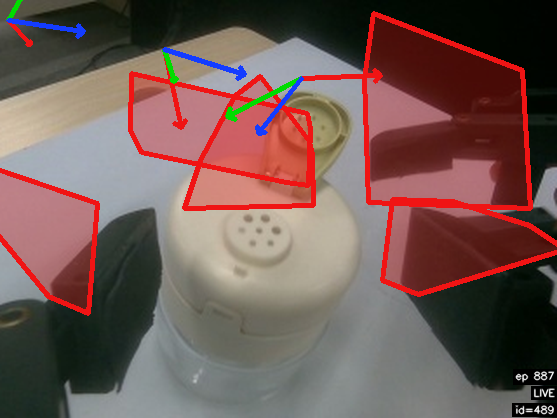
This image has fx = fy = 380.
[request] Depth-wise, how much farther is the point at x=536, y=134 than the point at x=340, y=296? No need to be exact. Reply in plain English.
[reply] How much farther the point at x=536, y=134 is than the point at x=340, y=296 from the camera: 1 in.
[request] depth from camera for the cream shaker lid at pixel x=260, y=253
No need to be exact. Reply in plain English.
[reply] The estimated depth of the cream shaker lid at pixel x=260, y=253 from the camera is 5 in.
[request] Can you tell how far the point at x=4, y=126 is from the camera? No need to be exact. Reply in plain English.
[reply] From the viewpoint of this photo, the point at x=4, y=126 is 13 in away.
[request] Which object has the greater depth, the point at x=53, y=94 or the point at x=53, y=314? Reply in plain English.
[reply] Of the point at x=53, y=94 and the point at x=53, y=314, the one sitting further away is the point at x=53, y=94.
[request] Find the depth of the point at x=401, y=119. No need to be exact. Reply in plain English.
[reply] The distance between the camera and the point at x=401, y=119 comes out to 18 in.
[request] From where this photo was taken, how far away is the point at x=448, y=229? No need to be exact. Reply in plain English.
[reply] The photo places the point at x=448, y=229 at a depth of 4 in.
